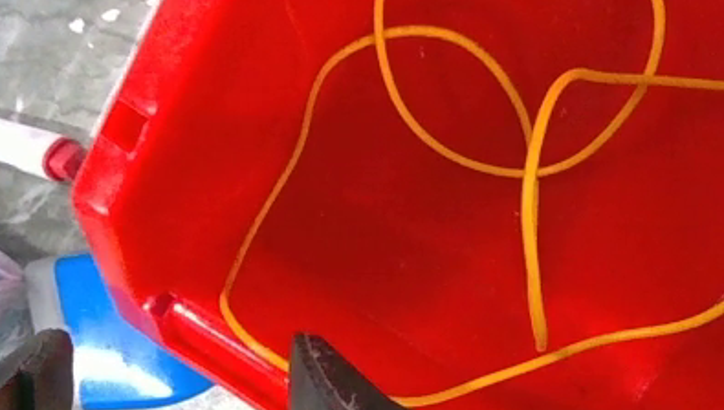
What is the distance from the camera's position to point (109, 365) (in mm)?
196

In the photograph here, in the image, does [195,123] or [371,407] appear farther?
[195,123]

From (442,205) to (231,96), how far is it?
0.068 metres

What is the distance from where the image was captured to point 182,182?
14.6cm

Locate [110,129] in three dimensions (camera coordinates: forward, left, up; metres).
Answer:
(0.127, 0.042, 0.013)

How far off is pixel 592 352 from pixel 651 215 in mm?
33

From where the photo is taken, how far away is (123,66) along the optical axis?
0.211 metres

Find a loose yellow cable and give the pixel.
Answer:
[537, 145]

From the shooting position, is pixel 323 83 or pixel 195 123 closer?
pixel 195 123

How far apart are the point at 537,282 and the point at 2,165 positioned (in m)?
0.152

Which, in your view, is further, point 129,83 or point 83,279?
point 83,279

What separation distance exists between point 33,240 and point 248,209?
0.078m

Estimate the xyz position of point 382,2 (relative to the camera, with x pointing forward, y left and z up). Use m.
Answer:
(0.181, -0.003, 0.044)

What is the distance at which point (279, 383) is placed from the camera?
16.0cm

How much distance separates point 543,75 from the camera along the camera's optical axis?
0.186 meters

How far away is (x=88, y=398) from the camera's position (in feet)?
0.647

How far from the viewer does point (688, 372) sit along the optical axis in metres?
0.185

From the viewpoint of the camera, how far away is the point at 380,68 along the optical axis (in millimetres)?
194
